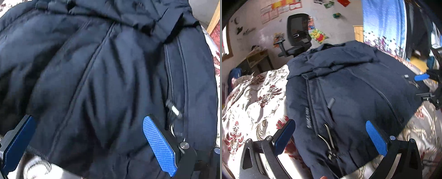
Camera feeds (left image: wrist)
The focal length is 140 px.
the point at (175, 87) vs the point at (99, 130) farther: the point at (175, 87)
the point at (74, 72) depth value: 7 inches
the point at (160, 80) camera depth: 8 inches
